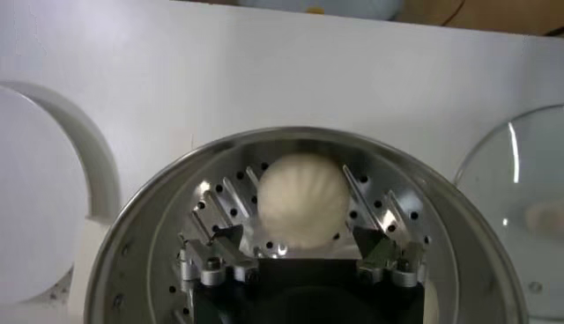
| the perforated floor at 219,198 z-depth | 258mm |
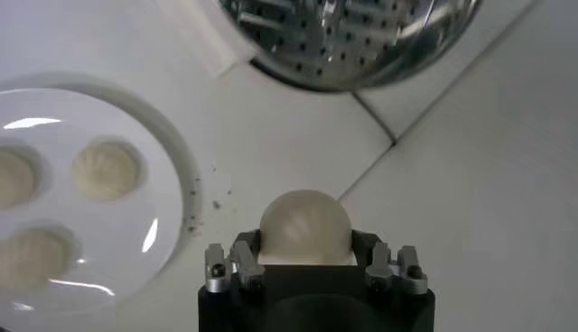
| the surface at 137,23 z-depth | 412mm |
